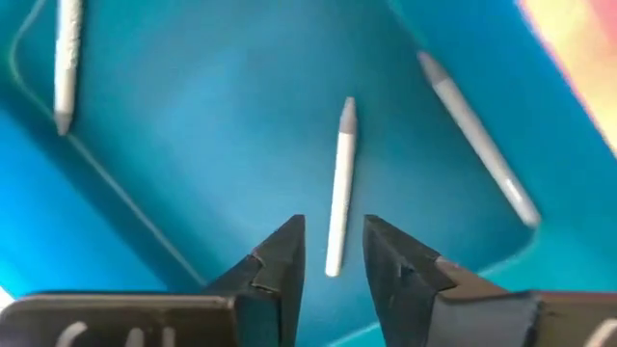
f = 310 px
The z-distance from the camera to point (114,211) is 17.1 cm.
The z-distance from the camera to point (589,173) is 8.4 cm.
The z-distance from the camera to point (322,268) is 16.8 cm.
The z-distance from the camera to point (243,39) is 14.0 cm.
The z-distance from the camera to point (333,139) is 14.6 cm.
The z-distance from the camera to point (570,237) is 12.4 cm.
